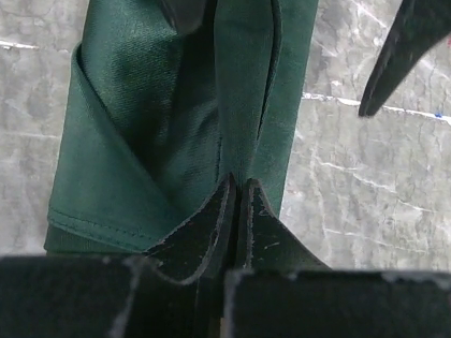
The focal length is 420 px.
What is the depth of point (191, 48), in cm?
17.6
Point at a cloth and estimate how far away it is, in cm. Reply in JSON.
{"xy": [172, 113], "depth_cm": 17.9}
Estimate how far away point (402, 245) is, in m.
0.228
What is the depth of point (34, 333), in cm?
3.0
